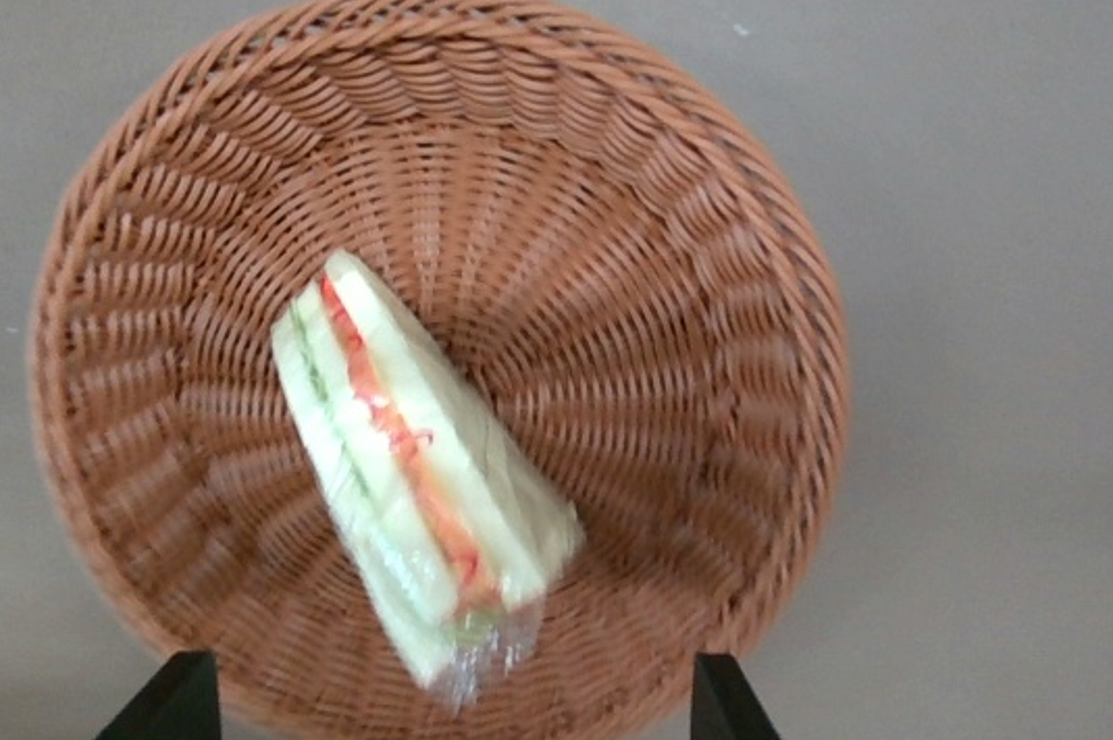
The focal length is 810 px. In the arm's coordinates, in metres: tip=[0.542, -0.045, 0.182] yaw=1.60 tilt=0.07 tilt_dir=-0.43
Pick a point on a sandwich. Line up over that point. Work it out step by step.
Sandwich: at (412, 460)
Spot straight below the gripper: (486, 531)
Gap right in the image ≈ -0.024 m
Gap up in the image ≈ 0.015 m
Image right, in the arm's axes = (cos(yaw), sin(yaw)) = (cos(1.60), sin(1.60)) = (-0.029, 1.000)
Image up, in the arm's axes = (-sin(yaw), cos(yaw)) = (-1.000, -0.029)
Move = gap right × image right + gap up × image up = -0.024 × (-0.029, 1.000) + 0.015 × (-1.000, -0.029) = (-0.014, -0.024) m
Target = tip + move = (0.542, -0.045) + (-0.014, -0.024) = (0.528, -0.069) m
Length of the move = √((-0.014)² + (-0.024)²) = 0.028 m
Lined up before moving (within 0.02 m)? 0.028 ≥ 0.02, so no
